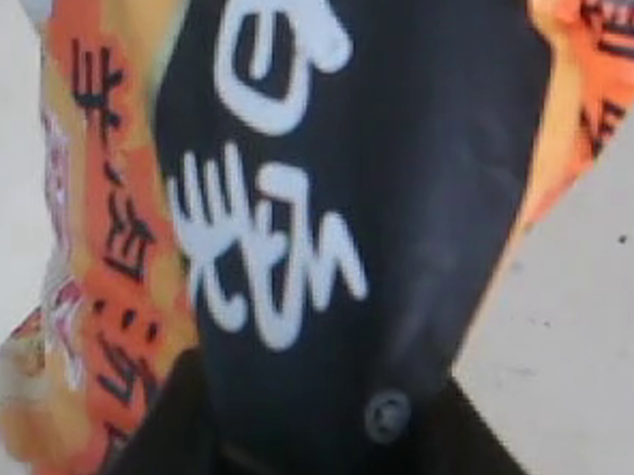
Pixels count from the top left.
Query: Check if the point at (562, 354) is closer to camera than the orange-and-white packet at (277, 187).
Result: no
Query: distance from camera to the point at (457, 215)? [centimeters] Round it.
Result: 8 cm
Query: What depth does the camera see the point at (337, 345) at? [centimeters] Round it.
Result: 8 cm
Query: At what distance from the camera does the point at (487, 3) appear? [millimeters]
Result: 80 mm
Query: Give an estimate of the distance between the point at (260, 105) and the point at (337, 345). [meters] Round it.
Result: 0.02 m
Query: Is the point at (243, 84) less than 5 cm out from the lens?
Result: no
